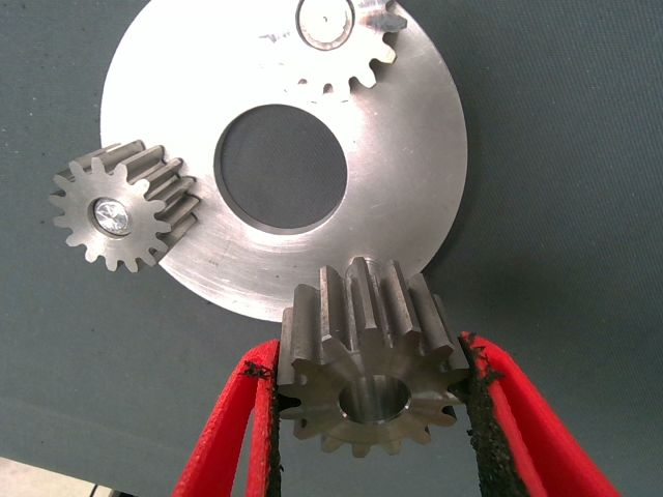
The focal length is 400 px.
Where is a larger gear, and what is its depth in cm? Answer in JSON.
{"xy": [371, 359], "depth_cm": 8.1}
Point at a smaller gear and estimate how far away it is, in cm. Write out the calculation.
Location: (125, 204)
Edge pixels: (103, 148), (147, 264)
Size in pixels = sqrt((147 - 103)**2 + (264 - 148)**2) = 124 px
Actual size ~ 4.0 cm
Distance from the camera = focal length * actual size / size in pixels = 400 * 4.0 / 124 = 12.9 cm
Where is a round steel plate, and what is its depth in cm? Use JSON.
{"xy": [194, 64], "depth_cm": 13.2}
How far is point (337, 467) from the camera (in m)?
0.233
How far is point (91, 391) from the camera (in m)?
0.218
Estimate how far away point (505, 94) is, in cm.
14.0
